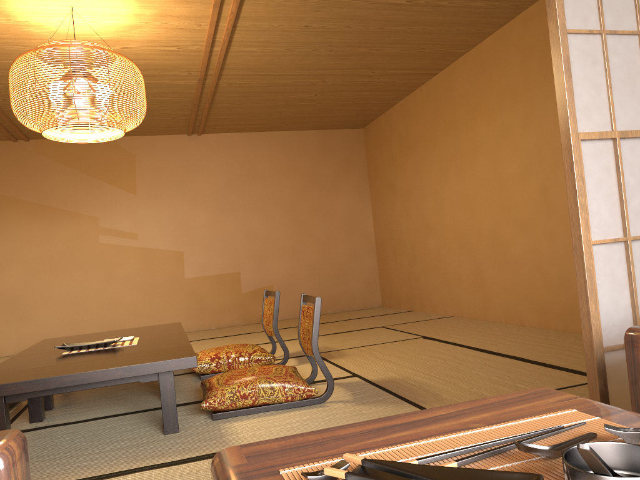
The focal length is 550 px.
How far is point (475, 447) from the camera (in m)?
0.63
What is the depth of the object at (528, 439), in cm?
62.3
